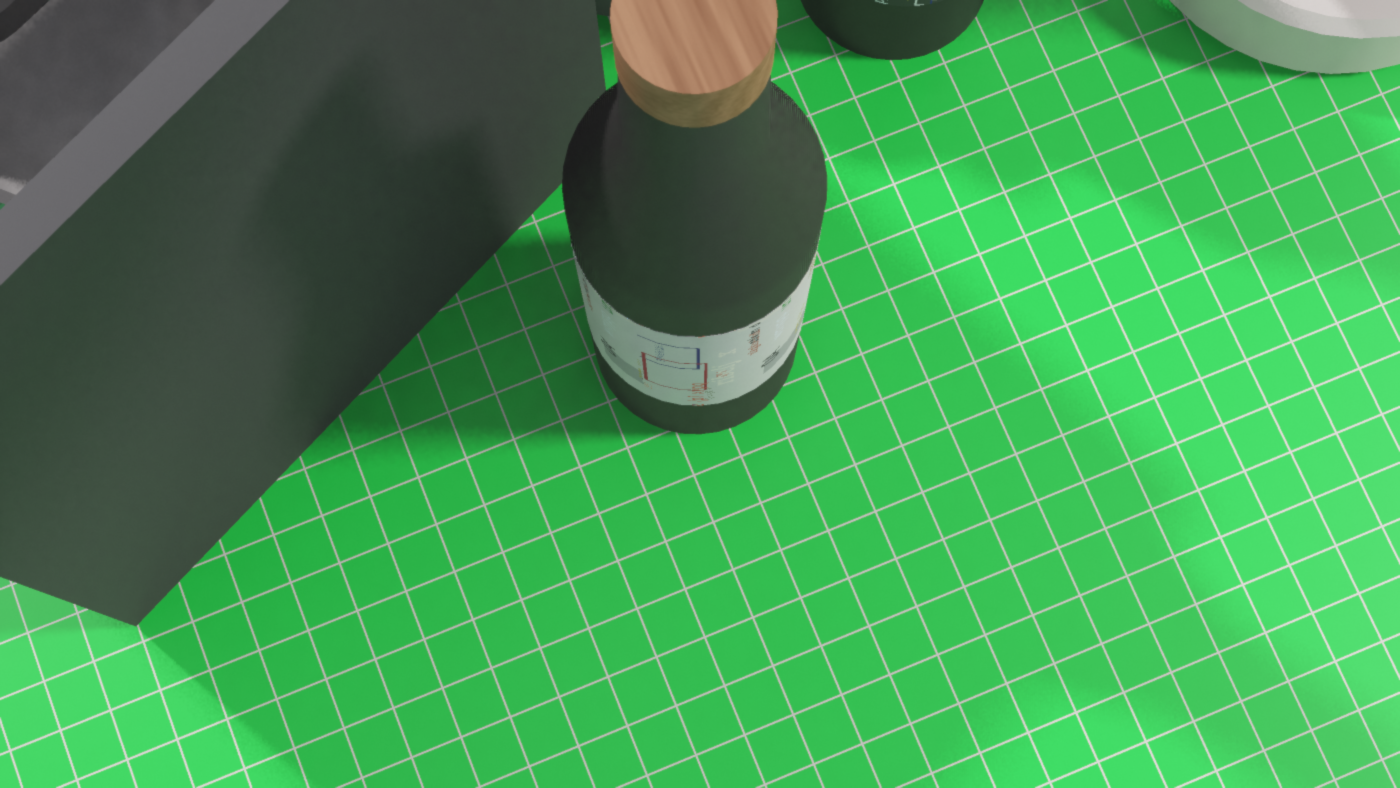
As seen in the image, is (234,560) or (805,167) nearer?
(805,167)

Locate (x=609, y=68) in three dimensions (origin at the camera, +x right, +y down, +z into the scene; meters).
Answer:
(-0.027, -0.099, 0.595)

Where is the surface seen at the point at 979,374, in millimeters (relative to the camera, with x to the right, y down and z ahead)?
(82, -6, 574)

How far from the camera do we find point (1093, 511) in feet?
1.855

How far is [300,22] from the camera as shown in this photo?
374 mm

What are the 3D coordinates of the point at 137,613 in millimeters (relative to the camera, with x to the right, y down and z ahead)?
(-158, 62, 550)

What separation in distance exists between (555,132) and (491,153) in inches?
1.40

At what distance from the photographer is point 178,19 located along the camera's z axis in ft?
1.516

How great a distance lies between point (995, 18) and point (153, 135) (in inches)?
12.35

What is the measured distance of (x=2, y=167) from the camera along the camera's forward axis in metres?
0.451

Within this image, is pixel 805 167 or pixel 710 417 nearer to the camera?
pixel 805 167

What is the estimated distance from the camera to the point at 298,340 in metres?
0.498

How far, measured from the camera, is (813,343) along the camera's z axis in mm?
576

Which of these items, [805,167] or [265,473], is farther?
[265,473]

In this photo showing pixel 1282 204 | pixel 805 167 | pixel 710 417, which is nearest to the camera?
pixel 805 167

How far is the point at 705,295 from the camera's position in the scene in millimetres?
431

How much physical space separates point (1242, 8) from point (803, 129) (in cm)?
20.0

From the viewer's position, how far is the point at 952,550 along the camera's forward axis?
563 millimetres

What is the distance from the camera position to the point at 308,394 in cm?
53.5

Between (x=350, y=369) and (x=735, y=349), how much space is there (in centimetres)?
12.9

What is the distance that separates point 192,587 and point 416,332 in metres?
0.097

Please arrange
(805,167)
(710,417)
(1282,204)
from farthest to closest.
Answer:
(1282,204), (710,417), (805,167)

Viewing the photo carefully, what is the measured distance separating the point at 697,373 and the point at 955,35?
0.163 m
